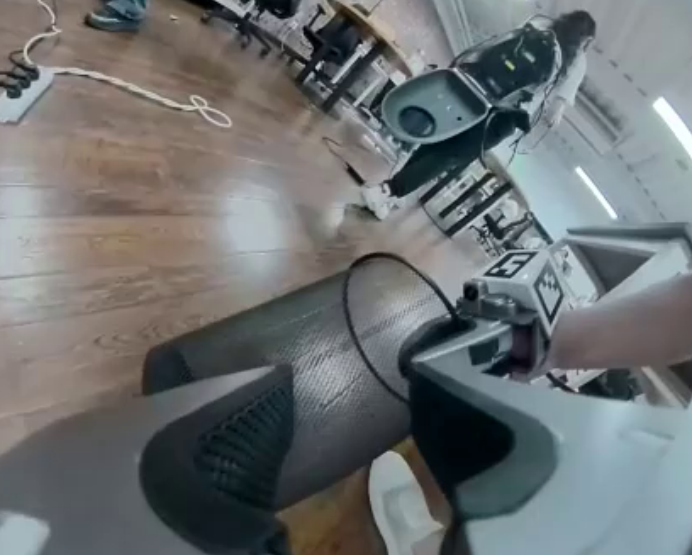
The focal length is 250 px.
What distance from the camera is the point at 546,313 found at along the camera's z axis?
207 millimetres

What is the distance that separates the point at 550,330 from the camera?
0.679 feet

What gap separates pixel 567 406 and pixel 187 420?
9.2 cm

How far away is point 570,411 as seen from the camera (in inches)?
1.75

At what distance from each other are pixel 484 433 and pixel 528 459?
0.019 meters

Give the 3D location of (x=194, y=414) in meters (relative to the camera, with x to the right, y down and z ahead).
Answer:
(-0.039, 0.036, 0.058)

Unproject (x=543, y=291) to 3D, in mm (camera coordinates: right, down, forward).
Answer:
(188, 17, 208)

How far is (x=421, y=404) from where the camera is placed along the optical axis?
88mm

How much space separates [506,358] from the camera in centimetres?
22.2

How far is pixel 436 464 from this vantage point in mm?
80

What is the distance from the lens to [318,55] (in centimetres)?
180.5

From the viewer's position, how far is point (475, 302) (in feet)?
0.836
